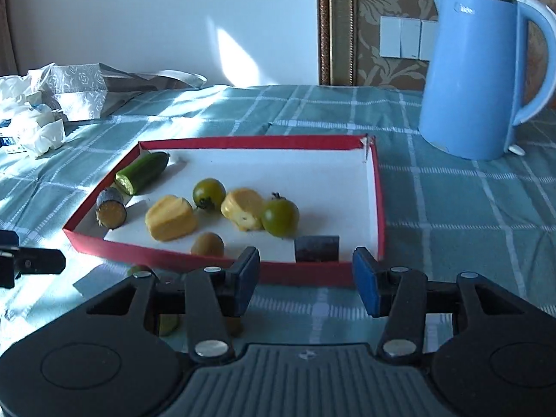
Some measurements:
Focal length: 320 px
**Question:** If a cursor that belongs on the blue kettle near (472, 109) sat on the green tomato near (281, 214) instead, which way would it be off, right or left?
**Answer:** Left

**Question:** When carrying the blue kettle near (472, 109) past obstacles, does the arm need less clearance than with the green tomato near (281, 214)?
**Answer:** No

**Question:** A vertical line starts at the photo's centre and slides sideways. To reach a side edge without ever crossing the blue kettle near (472, 109), which way should it slide, left or right?
**Answer:** Left

**Question:** When carrying the green tomato near (281, 214) past obstacles, does the arm need less clearance than with the blue kettle near (472, 109)?
**Answer:** Yes

